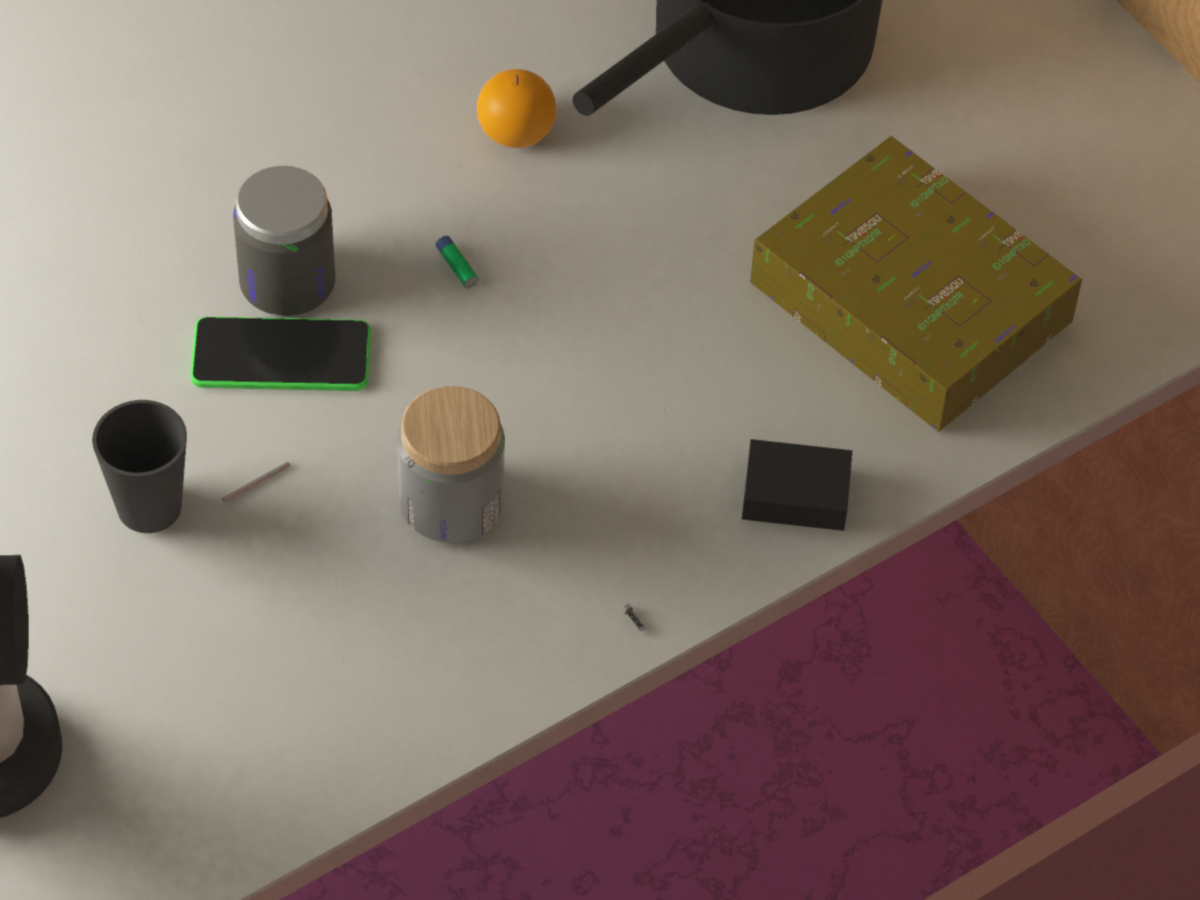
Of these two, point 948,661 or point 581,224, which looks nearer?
point 581,224

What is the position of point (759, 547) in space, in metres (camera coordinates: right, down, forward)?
(0.125, 0.077, 2.627)

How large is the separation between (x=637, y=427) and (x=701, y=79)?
0.36 meters

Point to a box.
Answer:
(797, 485)

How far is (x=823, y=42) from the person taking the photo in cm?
282.7

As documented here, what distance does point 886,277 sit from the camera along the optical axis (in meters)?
2.72

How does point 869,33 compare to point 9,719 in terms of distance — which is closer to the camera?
point 9,719

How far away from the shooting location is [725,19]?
2.81 m

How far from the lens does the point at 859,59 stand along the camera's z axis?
9.480ft

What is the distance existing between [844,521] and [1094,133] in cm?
48.4

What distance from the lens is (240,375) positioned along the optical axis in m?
2.70

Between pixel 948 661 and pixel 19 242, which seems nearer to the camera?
pixel 19 242

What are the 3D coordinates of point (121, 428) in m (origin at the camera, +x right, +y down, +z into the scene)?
(-0.371, -0.017, 2.590)

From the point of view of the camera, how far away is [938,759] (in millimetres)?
3559

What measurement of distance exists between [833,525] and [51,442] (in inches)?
24.67

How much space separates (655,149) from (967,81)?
0.29 meters

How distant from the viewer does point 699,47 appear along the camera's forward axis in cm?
285.3

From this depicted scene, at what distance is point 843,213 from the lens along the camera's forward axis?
275.4 centimetres
